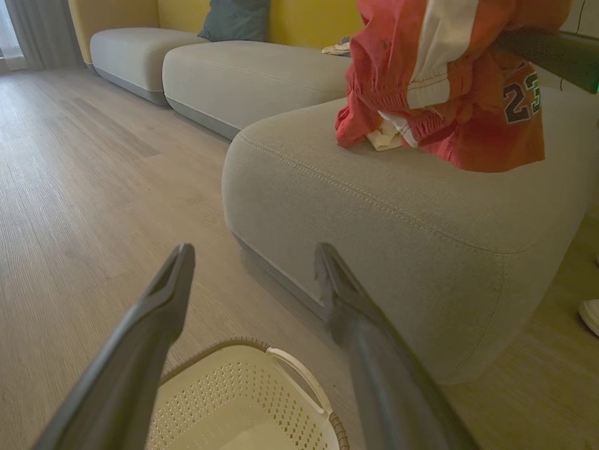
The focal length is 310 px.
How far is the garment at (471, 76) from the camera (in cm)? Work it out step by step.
True span ≈ 22.4 cm
Opposite edges: (351, 55), (538, 88)
Apparent span = √((538 − 351)² + (88 − 55)²) = 190 px
Distance = focal length × true span ÷ apparent span = 310 × 22.4 ÷ 190 = 36.5 cm
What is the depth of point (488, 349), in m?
0.379
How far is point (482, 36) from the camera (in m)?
0.300
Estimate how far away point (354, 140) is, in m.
0.472
